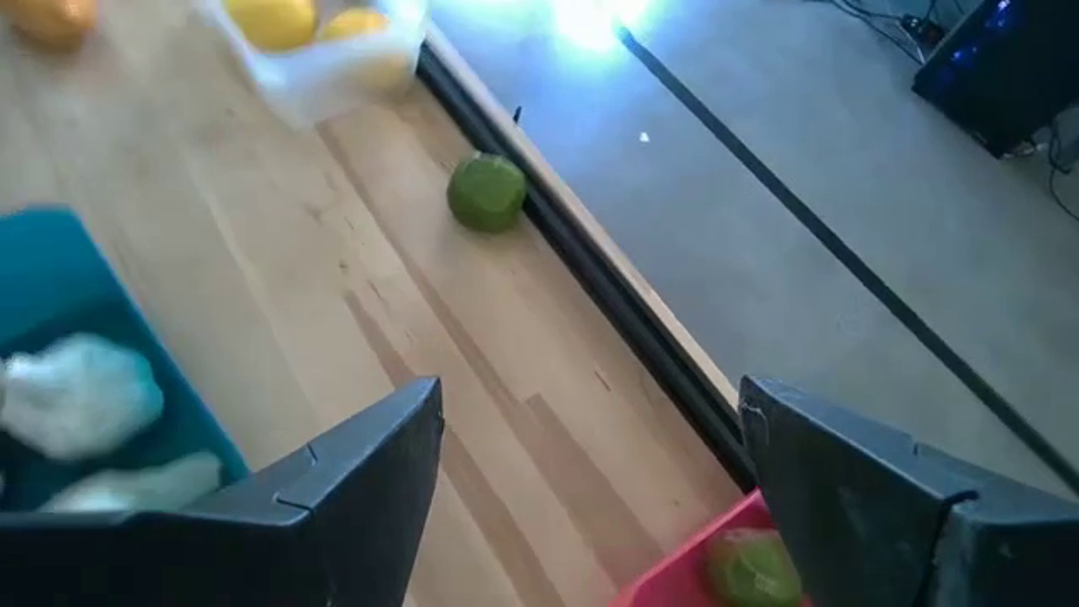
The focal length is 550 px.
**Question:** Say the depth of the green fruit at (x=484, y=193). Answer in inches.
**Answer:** Maybe 14.0 in.

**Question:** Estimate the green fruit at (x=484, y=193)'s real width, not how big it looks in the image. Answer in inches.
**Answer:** I'd estimate 2.0 in.

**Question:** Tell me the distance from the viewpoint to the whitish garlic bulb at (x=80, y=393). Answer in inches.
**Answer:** 9.4 in.

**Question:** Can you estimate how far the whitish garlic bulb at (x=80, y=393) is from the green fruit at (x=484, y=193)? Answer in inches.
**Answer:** My estimate is 9.1 in.

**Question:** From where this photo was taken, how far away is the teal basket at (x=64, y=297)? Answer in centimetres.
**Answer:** That's 28.7 cm.

